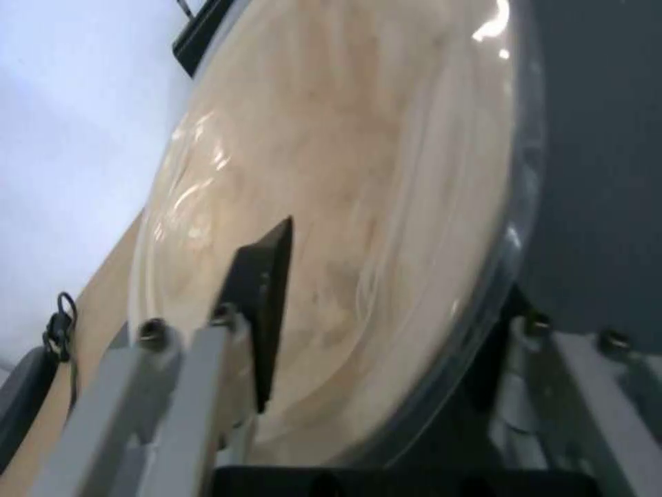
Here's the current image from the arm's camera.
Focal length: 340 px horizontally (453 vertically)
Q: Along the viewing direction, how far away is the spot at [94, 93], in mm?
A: 500 millimeters
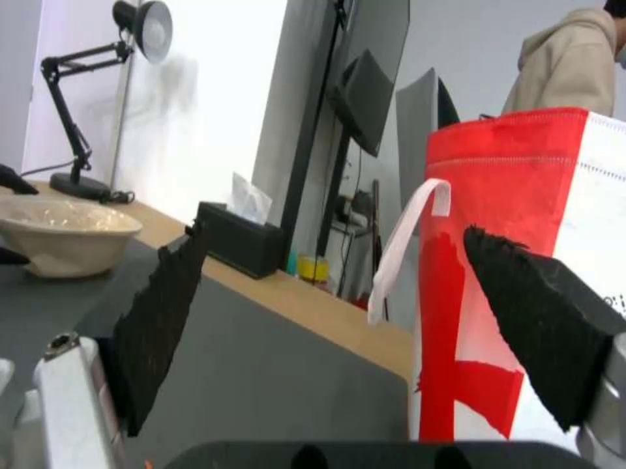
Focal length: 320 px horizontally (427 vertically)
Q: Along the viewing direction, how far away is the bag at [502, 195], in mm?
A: 225 millimeters
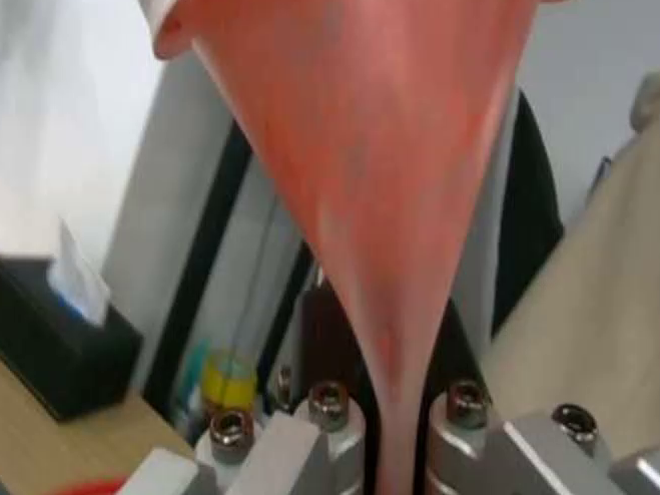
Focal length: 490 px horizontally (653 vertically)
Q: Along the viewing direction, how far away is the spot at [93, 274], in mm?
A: 687 millimeters
